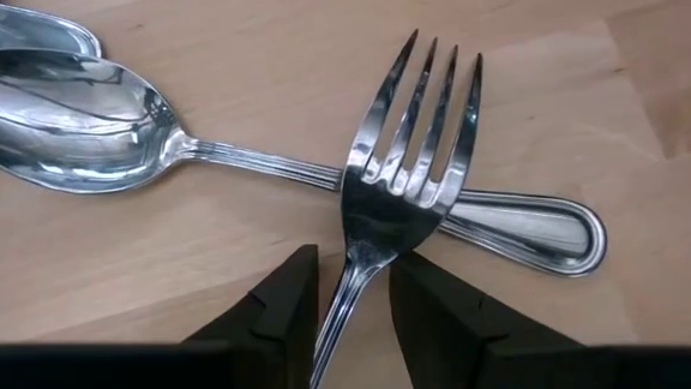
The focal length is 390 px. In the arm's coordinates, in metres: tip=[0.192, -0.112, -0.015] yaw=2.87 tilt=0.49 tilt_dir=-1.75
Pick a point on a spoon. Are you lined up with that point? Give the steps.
Spoon: at (73, 117)
Spot straight below the gripper: (360, 257)
Offset right in the picture ≈ -0.081 m
Offset up in the picture ≈ 0.040 m
Picture right, in the arm's axes = (cos(yaw), sin(yaw)) = (cos(2.87), sin(2.87)) = (-0.963, 0.268)
Picture up, in the arm's axes = (-sin(yaw), cos(yaw)) = (-0.268, -0.963)
Move = offset right * picture right + offset up * picture up = -0.081 * (-0.963, 0.268) + 0.040 * (-0.268, -0.963) = (0.067, -0.060) m
New position = tip + move = (0.192, -0.112) + (0.067, -0.060) = (0.259, -0.172) m
Length of the move = sqrt(0.067^2 + (-0.060)^2) = 0.090 m
Lined up (within 0.02 m)? 0.090 >= 0.02, so no
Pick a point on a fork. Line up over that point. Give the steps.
Fork: at (398, 156)
Spot straight below the gripper: (360, 257)
Offset right in the picture ≈ 0.010 m
Offset up in the picture ≈ 0.027 m
Picture right, in the arm's axes = (cos(yaw), sin(yaw)) = (cos(2.87), sin(2.87)) = (-0.963, 0.268)
Picture up, in the arm's axes = (-sin(yaw), cos(yaw)) = (-0.268, -0.963)
Move = offset right * picture right + offset up * picture up = 0.010 * (-0.963, 0.268) + 0.027 * (-0.268, -0.963) = (-0.017, -0.023) m
New position = tip + move = (0.192, -0.112) + (-0.017, -0.023) = (0.175, -0.135) m
Length of the move = sqrt((-0.017)^2 + (-0.023)^2) = 0.029 m
Lined up already (within 0.02 m)? 0.029 >= 0.02, so no
